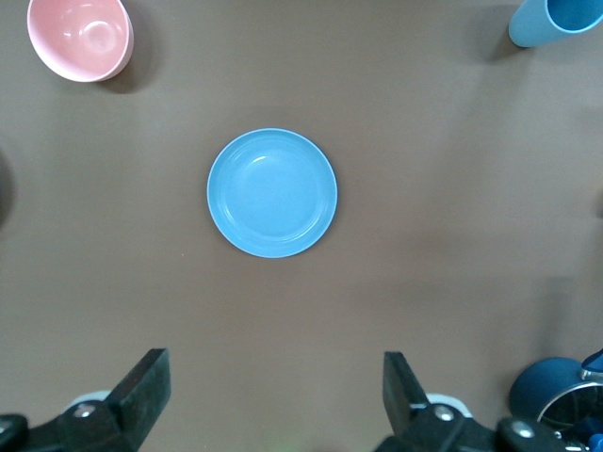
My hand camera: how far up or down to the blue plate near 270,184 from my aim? Up 8.0 cm.
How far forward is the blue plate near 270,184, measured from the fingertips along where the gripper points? 41.9 cm.
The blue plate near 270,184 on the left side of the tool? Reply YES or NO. YES.
